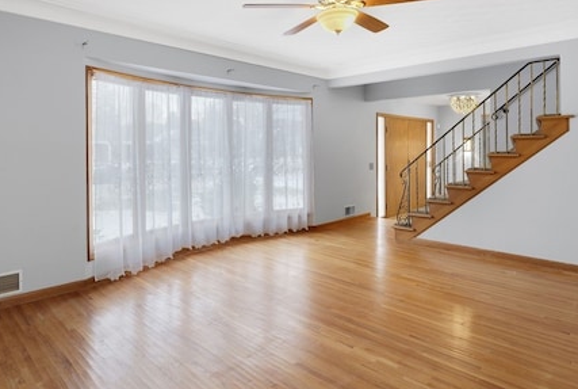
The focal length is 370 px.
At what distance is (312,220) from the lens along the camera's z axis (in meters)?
6.71

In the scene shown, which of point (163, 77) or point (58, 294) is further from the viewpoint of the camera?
point (163, 77)

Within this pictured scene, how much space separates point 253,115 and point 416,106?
4.60 m

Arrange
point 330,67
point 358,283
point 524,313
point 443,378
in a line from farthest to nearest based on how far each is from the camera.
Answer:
point 330,67 → point 358,283 → point 524,313 → point 443,378

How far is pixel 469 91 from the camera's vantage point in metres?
5.92

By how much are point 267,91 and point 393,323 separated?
163 inches

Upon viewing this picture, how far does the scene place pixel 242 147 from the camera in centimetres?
568

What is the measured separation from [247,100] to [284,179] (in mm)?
1449

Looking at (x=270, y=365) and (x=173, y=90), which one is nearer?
(x=270, y=365)

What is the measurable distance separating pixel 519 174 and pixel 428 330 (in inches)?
112

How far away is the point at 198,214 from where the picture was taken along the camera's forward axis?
528cm

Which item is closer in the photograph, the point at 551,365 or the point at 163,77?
the point at 551,365

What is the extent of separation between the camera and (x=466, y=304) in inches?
141

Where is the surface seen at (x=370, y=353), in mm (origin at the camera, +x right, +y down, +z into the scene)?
(555, 1083, 2721)

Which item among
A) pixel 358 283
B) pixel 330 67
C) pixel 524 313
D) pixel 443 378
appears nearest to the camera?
pixel 443 378

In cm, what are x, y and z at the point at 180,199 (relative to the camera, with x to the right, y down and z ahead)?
(-146, 6, 499)

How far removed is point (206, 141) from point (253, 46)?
1467mm

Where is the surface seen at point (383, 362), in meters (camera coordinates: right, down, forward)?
(0.62, 1.10, 2.60)

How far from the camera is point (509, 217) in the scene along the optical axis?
4943 mm

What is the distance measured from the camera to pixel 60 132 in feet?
11.8

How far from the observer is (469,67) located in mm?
4898

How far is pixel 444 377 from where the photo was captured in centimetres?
244

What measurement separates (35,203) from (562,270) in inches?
226
